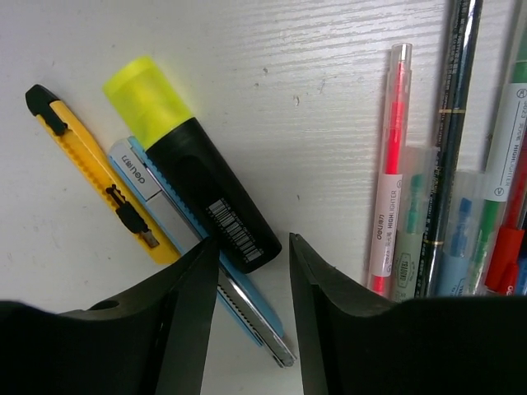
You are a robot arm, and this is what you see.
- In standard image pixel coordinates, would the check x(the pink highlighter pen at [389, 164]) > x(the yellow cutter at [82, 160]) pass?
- yes
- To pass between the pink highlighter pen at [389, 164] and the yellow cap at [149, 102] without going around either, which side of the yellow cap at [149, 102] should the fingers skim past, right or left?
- right
